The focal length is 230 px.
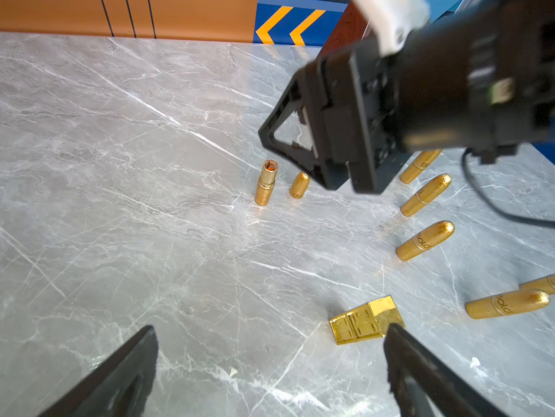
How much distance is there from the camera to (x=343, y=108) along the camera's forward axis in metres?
0.112

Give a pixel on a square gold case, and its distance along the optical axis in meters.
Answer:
(365, 321), 0.185 meters

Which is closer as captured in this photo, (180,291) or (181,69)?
(180,291)

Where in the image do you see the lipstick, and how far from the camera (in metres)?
(266, 182), 0.253 metres

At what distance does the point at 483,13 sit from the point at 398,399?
0.474 feet

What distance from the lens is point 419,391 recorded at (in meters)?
0.084

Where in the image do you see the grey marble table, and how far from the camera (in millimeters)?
[91, 180], 254 millimeters

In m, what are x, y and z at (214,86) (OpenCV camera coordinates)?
(-0.106, -0.189, 0.383)

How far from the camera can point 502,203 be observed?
1.292ft

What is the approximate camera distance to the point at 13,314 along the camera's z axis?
18.4cm

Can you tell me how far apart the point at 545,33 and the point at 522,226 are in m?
0.426

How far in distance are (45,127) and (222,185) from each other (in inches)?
8.76

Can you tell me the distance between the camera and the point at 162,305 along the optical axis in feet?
0.693

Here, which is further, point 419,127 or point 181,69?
point 181,69

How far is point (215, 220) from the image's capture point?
26.3 cm

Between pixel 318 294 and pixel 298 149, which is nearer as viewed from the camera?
pixel 298 149

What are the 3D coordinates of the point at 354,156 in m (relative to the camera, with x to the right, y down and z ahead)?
(0.039, -0.025, 0.120)

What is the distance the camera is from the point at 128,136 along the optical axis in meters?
0.295

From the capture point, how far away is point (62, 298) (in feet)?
0.645
